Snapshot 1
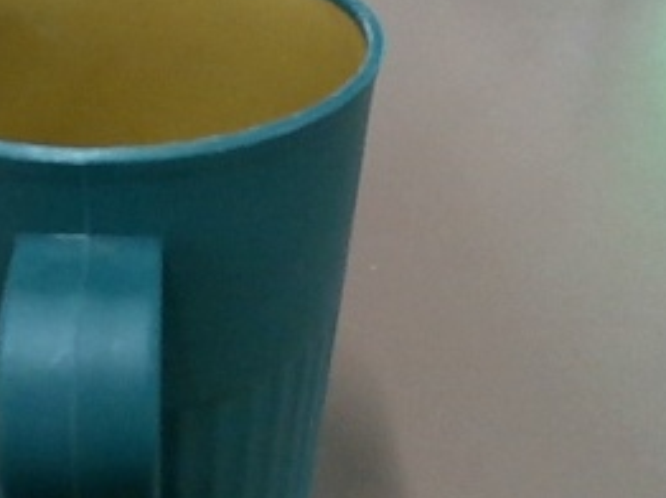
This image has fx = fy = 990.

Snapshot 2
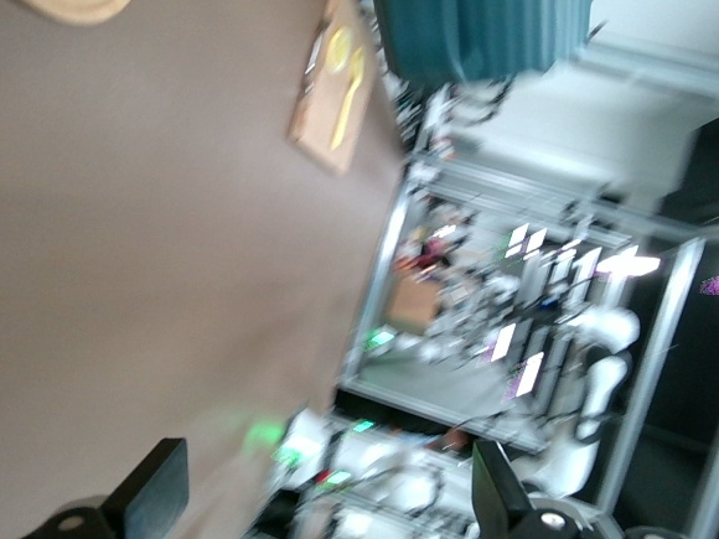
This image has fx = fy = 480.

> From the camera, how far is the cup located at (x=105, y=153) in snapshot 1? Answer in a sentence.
The cup located at (x=105, y=153) in snapshot 1 appears at a camera distance of 114 millimeters.
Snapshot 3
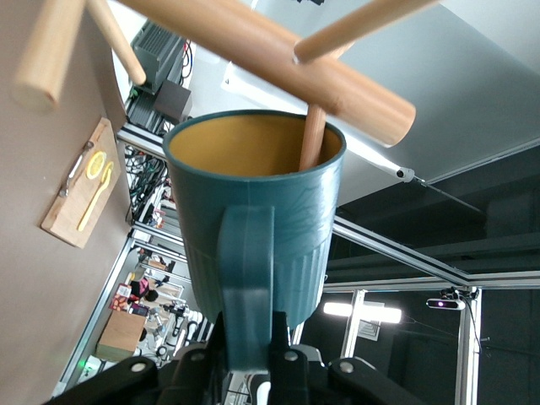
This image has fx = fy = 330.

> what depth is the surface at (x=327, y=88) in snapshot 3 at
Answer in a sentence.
The distance from the camera to the surface at (x=327, y=88) in snapshot 3 is 146 millimeters.
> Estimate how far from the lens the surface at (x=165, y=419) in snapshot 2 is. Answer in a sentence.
The depth of the surface at (x=165, y=419) in snapshot 2 is 591 millimeters.
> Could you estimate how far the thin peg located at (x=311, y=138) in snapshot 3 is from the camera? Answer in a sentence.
The scene depth at the thin peg located at (x=311, y=138) in snapshot 3 is 161 millimeters.
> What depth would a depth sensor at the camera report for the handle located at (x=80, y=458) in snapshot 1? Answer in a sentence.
By my estimate, the handle located at (x=80, y=458) in snapshot 1 is 105 millimeters from the camera.
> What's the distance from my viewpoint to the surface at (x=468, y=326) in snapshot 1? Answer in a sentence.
The image puts the surface at (x=468, y=326) in snapshot 1 at a depth of 276 millimeters.
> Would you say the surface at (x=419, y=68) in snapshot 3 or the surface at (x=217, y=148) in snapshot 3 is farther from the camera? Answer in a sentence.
Between the surface at (x=419, y=68) in snapshot 3 and the surface at (x=217, y=148) in snapshot 3, the object deeper in the scene is the surface at (x=419, y=68) in snapshot 3.
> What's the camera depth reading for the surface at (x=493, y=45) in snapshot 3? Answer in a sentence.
By my estimate, the surface at (x=493, y=45) in snapshot 3 is 2364 millimeters from the camera.
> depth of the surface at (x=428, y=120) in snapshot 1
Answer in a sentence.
From the lens, the surface at (x=428, y=120) in snapshot 1 is about 397 millimeters away.
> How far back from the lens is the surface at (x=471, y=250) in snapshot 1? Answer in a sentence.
Along the camera's viewing axis, the surface at (x=471, y=250) in snapshot 1 is 313 millimeters out.
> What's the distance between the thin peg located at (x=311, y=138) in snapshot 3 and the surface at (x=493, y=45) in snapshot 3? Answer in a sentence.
Taking depth into account, the thin peg located at (x=311, y=138) in snapshot 3 and the surface at (x=493, y=45) in snapshot 3 are 2944 millimeters apart.
